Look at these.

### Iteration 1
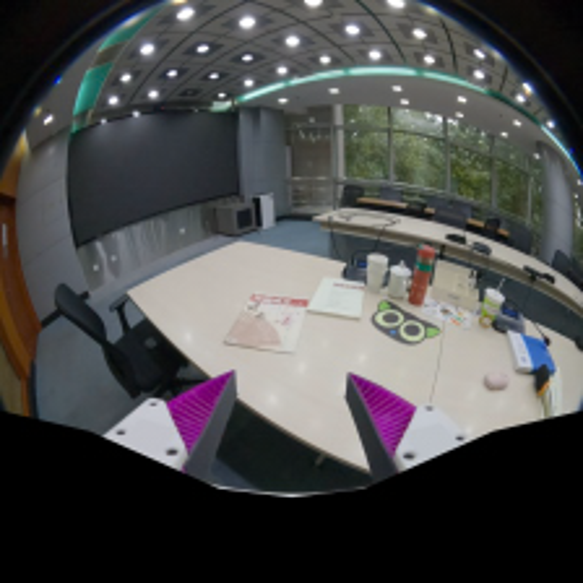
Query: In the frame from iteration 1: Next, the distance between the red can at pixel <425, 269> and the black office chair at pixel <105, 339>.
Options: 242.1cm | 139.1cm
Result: 139.1cm

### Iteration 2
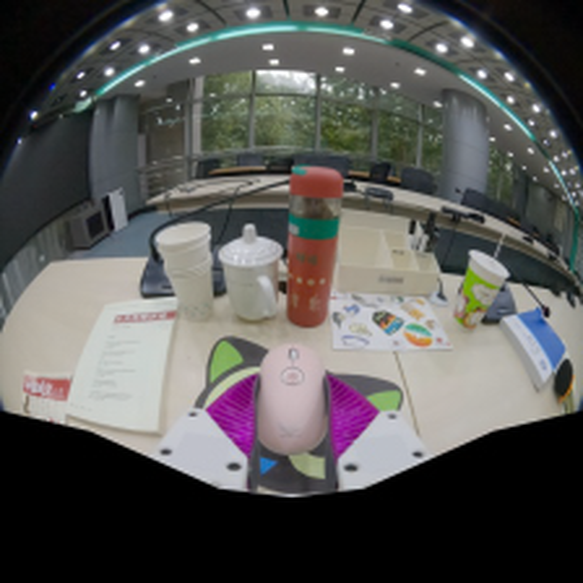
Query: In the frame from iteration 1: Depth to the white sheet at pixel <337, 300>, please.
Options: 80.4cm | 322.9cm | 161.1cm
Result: 80.4cm
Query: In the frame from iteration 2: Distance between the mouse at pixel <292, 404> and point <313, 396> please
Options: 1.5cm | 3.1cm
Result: 1.5cm
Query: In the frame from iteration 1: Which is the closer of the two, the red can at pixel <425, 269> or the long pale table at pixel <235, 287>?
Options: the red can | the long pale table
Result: the red can
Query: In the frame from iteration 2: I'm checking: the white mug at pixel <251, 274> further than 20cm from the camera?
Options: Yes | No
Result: Yes
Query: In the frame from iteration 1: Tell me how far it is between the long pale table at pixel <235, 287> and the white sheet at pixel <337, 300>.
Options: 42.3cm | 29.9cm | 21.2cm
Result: 42.3cm
